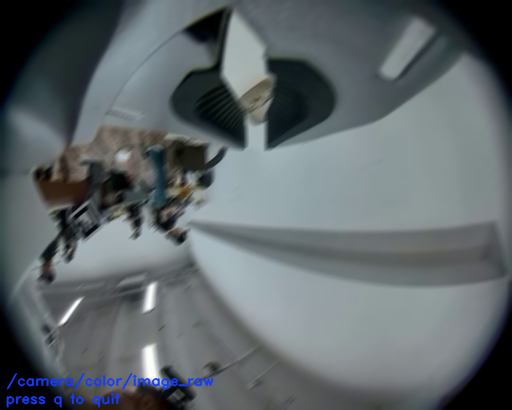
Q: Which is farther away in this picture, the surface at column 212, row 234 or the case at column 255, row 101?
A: The surface at column 212, row 234 lies farther out.
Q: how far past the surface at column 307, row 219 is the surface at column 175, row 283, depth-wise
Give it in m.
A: The surface at column 175, row 283 is 2.553 metres farther back.
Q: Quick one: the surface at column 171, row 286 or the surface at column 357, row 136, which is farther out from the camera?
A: My answer is the surface at column 171, row 286.
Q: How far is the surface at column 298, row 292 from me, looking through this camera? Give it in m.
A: 0.567 metres.
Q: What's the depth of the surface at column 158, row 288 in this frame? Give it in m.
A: The depth is 2.784 metres.
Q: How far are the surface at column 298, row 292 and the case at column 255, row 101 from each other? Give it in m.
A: My estimate is 0.895 metres.
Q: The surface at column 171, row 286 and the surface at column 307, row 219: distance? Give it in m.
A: The distance is about 4.544 metres.
